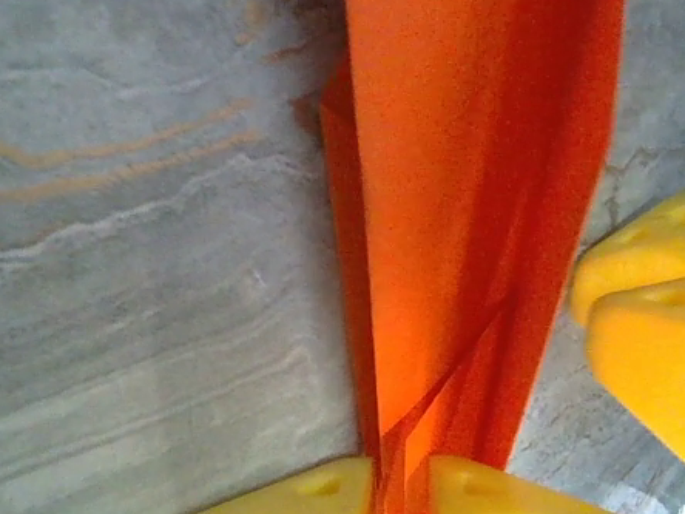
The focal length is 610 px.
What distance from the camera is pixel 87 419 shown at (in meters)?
0.066

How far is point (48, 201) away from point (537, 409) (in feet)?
0.354

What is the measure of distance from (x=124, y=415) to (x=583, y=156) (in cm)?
8.3

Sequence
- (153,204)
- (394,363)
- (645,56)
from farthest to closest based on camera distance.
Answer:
(645,56) → (394,363) → (153,204)

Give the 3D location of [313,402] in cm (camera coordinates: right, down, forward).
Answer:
(-0.4, 2.1, 8.6)

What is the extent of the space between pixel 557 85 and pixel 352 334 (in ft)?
0.176

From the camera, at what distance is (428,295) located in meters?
0.091

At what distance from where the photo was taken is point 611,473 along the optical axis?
0.170 m

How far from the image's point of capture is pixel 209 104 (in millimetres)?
66

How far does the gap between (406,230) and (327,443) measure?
0.111 feet

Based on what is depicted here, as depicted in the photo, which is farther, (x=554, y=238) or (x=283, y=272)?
(x=554, y=238)

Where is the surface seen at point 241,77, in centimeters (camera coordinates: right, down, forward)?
(-1.1, -2.0, 6.7)

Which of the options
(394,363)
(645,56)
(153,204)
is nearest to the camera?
(153,204)

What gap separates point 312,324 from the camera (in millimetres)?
83

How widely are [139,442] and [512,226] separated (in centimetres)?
6.6

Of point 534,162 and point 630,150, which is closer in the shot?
point 534,162

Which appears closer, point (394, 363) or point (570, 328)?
point (394, 363)

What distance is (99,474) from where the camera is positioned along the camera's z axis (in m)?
0.068

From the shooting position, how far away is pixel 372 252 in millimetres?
83

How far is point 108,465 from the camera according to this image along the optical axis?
0.226 feet

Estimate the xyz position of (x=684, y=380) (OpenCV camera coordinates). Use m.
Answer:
(0.055, 0.020, 0.093)

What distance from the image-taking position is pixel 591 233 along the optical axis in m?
0.126

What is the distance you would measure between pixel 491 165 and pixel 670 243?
0.158 feet
